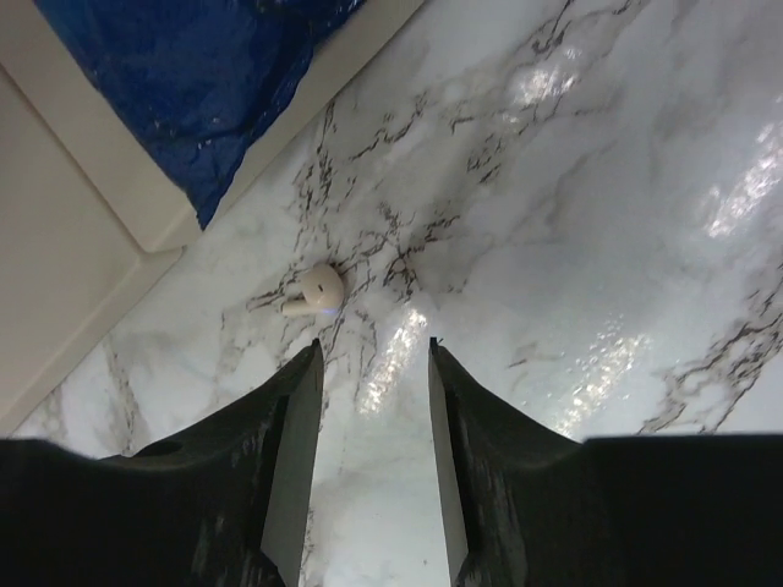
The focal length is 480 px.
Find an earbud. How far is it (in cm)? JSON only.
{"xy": [322, 284], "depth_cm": 17.9}
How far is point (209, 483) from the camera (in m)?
0.060
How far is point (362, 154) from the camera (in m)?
0.171
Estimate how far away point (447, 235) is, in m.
0.170
